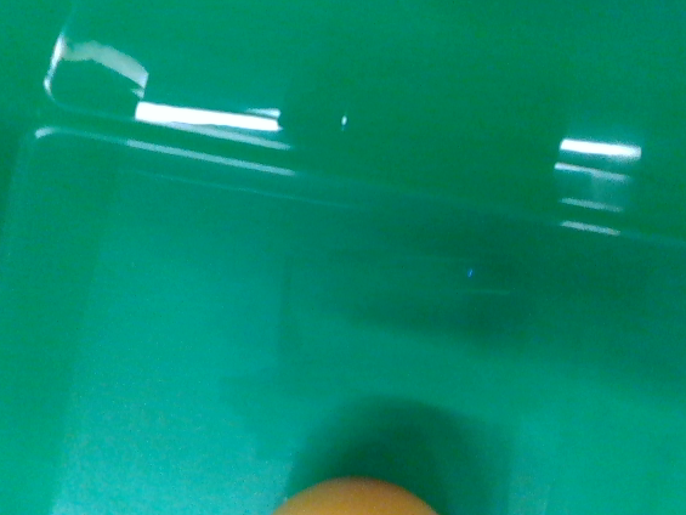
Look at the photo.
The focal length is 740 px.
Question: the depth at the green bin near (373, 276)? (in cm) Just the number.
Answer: 21.5

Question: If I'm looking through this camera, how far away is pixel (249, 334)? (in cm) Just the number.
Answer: 21.7

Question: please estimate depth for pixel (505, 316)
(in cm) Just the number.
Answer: 21.3

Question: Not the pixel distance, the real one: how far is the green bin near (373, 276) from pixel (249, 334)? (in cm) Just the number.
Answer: 4.0

